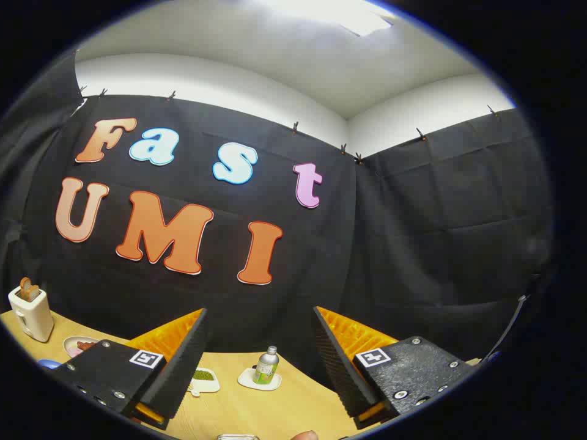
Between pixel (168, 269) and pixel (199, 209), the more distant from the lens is pixel (199, 209).
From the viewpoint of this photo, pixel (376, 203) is 105 cm away.
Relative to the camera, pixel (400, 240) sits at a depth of 87 cm.
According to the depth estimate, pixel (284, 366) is 58 cm from the camera.
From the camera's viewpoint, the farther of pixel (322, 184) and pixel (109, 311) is pixel (322, 184).
